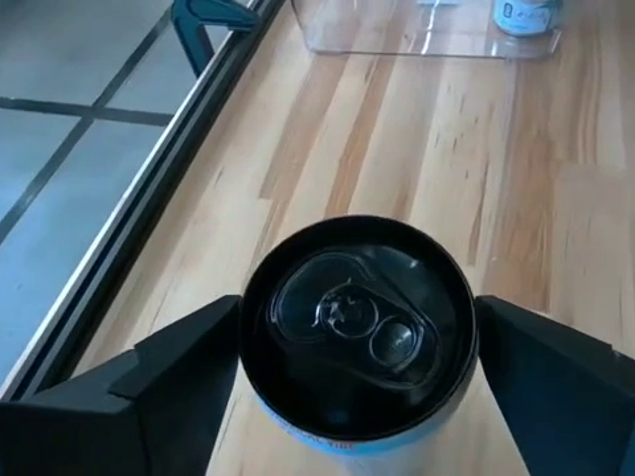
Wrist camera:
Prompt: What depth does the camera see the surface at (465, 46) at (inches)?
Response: Roughly 15.0 inches from the viewpoint.

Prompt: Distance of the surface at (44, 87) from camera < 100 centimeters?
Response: nope

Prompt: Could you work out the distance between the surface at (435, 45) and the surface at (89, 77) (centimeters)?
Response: Approximately 237.3 centimeters.

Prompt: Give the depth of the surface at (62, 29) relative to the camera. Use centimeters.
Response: Approximately 259.4 centimeters.

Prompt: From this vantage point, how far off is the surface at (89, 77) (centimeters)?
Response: About 225.8 centimeters from the camera.

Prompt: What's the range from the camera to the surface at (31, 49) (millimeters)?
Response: I'd say 2531 millimeters.

